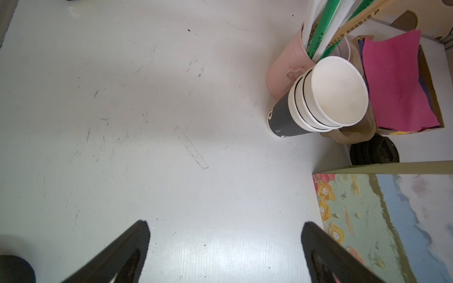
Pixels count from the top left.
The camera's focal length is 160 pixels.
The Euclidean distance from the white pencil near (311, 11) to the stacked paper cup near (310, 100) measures 11 centimetres.
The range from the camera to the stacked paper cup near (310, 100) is 20 centimetres.
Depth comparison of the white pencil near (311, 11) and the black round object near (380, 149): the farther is the black round object.
